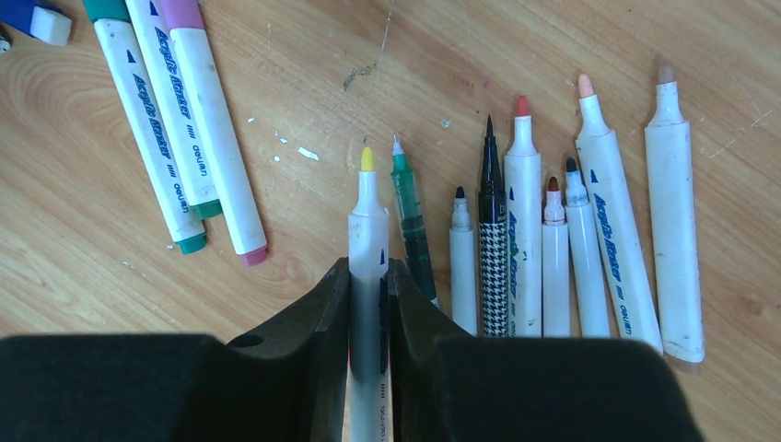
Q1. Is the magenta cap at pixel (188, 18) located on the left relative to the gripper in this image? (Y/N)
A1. Y

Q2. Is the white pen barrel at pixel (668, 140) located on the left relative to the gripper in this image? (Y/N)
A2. N

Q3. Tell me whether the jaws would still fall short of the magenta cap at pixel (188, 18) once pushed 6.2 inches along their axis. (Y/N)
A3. N

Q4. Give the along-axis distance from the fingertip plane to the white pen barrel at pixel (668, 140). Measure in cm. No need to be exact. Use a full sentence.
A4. Counting only the direction the gripper points, the white pen barrel at pixel (668, 140) is ahead of the jaw tips by 2 centimeters.

